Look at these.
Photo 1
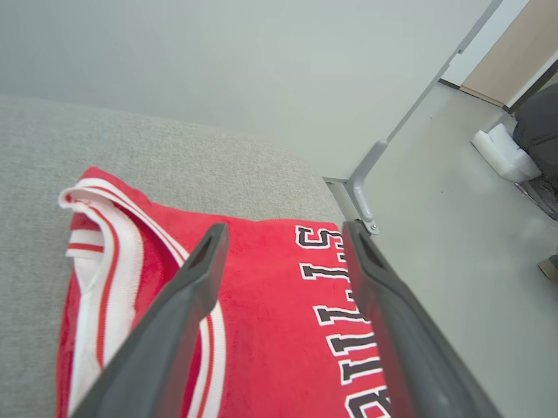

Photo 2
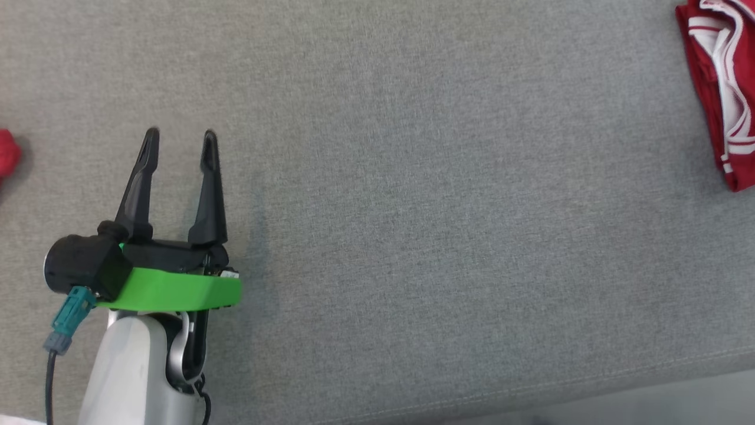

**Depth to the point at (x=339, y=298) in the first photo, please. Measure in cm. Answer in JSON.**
{"result_cm": 19.2}

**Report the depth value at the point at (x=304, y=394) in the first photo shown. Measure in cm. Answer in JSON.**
{"result_cm": 14.7}

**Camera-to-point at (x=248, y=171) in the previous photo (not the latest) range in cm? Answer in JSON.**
{"result_cm": 28.2}

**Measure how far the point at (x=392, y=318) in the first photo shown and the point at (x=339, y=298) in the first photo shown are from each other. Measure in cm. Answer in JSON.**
{"result_cm": 12.6}

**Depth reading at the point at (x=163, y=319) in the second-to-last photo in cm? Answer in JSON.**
{"result_cm": 6.8}

